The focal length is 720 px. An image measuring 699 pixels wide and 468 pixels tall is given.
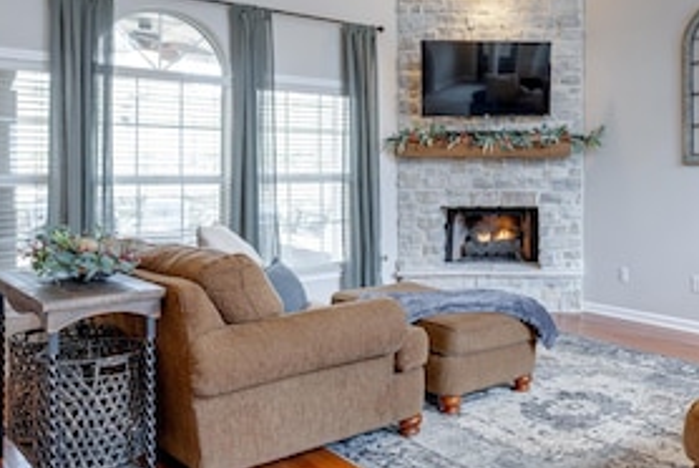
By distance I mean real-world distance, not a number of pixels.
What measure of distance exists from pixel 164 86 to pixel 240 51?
0.56 m

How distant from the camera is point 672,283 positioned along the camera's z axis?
516 centimetres

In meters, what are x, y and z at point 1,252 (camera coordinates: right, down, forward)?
(-1.95, 0.08, 4.88)

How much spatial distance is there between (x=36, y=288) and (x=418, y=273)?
3660 mm

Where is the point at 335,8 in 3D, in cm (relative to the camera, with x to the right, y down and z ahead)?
(-8, -181, 585)

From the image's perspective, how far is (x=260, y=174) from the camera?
220 inches

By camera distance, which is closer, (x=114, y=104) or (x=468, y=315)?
(x=468, y=315)

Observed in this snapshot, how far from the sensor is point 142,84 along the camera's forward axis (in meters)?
5.20

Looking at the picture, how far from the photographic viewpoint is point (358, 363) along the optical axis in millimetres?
3216

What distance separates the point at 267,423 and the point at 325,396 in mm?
249

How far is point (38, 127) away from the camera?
4.88m

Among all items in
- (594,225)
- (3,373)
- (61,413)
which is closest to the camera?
(61,413)

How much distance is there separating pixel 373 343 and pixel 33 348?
4.17 feet

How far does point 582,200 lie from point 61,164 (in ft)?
12.3

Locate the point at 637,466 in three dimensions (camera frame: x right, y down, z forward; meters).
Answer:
(1.19, 0.97, 2.90)

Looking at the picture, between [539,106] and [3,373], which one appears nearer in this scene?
[3,373]

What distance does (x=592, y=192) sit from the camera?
580cm

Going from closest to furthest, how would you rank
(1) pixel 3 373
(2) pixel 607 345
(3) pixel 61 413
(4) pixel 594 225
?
(3) pixel 61 413, (1) pixel 3 373, (2) pixel 607 345, (4) pixel 594 225

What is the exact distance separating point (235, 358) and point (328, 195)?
129 inches

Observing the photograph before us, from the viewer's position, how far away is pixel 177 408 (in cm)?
306

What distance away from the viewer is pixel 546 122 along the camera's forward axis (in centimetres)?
588

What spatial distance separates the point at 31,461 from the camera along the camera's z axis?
313 cm

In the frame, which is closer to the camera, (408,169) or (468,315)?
(468,315)
